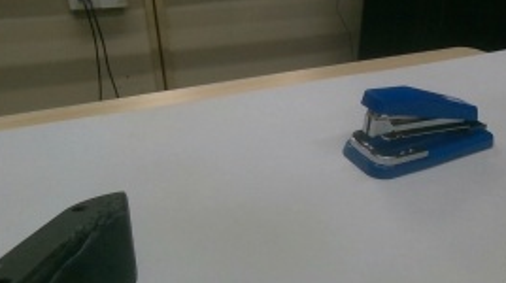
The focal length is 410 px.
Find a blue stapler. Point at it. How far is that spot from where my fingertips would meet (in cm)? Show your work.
Where the fingertips would meet: pixel (318, 208), depth: about 11.4 cm
Blue stapler: pixel (423, 129), depth: about 33.8 cm
Ahead = object depth - fingertip depth = 33.8 - 11.4 = 22.4 cm
Right of the fingertips: about 10.6 cm
Down from the fingertips: about -5.1 cm
Total distance = sqrt(ahead^2 + right^2 + down^2) = sqrt(22.4^2 + 10.6^2 + (-5.1)^2) = 25.3 cm
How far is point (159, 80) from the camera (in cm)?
151.4
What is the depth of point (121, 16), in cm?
134.8
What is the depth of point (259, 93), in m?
0.463
